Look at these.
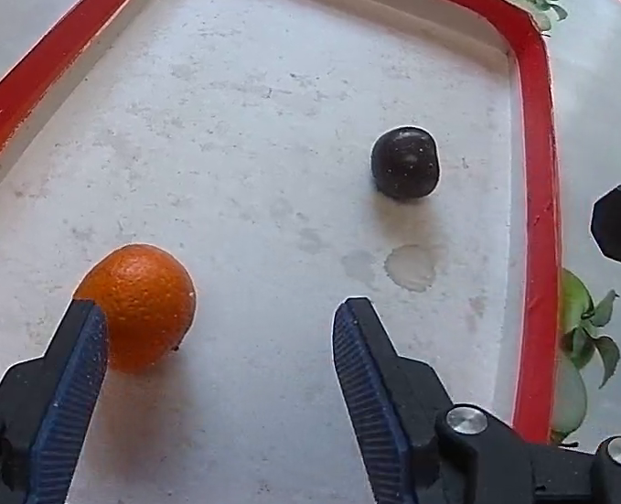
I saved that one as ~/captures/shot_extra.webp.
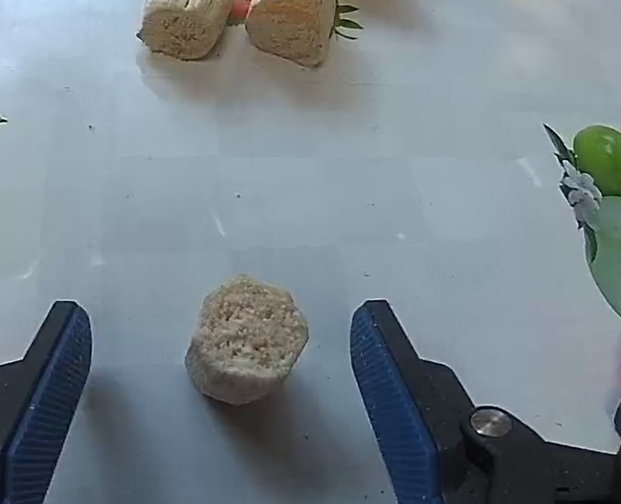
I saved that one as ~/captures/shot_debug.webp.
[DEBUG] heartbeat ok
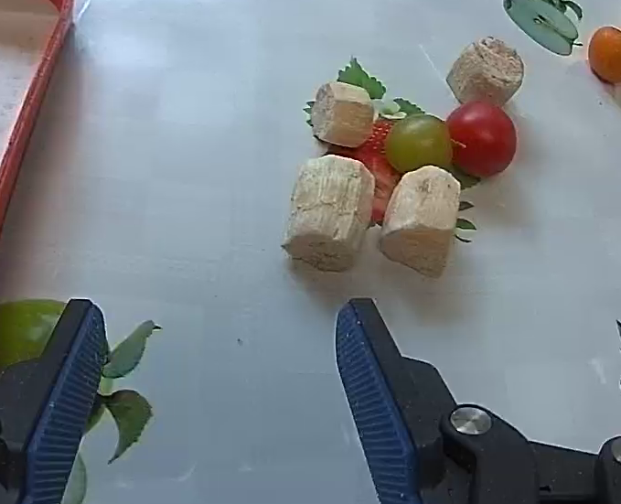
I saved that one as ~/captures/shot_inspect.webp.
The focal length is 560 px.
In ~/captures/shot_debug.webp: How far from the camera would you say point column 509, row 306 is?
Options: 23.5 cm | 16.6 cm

16.6 cm

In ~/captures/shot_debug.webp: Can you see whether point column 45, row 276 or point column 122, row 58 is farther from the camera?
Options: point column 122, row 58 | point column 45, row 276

point column 122, row 58

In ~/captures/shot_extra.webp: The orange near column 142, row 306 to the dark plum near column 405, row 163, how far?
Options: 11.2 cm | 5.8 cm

11.2 cm

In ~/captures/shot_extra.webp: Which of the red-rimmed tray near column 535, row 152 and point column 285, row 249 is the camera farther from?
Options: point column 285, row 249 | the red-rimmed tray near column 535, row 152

the red-rimmed tray near column 535, row 152

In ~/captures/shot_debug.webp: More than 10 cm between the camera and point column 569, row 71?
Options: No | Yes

Yes

